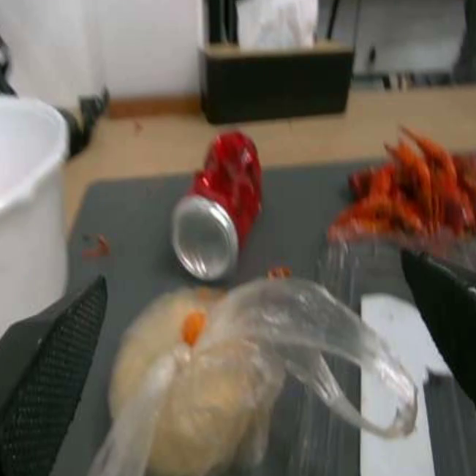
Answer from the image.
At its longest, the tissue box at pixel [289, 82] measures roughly 23.3 cm.
